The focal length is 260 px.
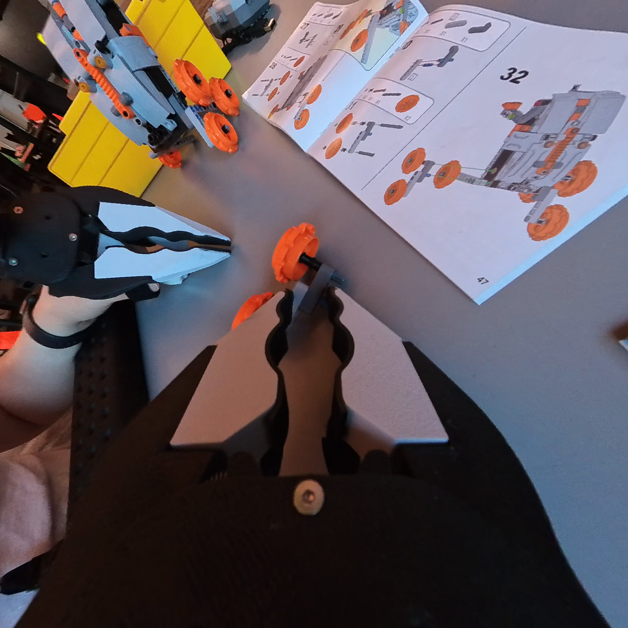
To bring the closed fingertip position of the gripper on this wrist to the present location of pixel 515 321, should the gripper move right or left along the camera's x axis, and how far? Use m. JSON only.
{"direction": "right", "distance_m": 0.085}

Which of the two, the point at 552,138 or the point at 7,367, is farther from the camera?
the point at 7,367

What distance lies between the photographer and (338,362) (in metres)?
0.148

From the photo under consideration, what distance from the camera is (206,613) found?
0.038 meters

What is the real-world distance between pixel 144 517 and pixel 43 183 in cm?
431.6

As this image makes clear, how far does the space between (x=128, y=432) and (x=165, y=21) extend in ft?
1.548

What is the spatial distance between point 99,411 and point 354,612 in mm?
284

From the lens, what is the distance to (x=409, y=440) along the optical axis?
64 mm

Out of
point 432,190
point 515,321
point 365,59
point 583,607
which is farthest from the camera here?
point 365,59

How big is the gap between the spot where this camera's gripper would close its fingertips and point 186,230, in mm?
137

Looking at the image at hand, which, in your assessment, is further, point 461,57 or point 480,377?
point 461,57

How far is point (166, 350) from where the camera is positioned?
247 mm

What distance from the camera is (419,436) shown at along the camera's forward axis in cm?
6.5

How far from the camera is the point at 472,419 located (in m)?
0.069

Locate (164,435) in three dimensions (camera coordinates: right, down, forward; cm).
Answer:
(-3.7, 3.0, 6.5)

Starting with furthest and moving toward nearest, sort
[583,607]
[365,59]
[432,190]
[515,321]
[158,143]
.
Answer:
[158,143]
[365,59]
[432,190]
[515,321]
[583,607]

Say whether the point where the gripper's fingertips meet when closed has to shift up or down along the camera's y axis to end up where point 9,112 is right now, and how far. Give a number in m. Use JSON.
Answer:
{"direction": "up", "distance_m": 3.550}

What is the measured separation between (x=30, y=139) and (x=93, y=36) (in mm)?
2723

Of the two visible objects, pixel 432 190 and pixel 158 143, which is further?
pixel 158 143

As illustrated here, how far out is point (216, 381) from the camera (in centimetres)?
8.0

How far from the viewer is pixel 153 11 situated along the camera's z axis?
0.304m

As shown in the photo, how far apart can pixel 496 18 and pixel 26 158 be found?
21.339 feet

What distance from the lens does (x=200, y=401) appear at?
73 mm

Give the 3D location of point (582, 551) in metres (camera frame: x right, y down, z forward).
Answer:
(0.083, 0.074, 0.082)

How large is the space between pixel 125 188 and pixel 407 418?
514 mm

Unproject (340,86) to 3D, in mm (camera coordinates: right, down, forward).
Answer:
(21, -178, 206)

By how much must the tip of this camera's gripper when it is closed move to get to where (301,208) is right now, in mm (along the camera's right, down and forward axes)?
(-8, -69, 51)
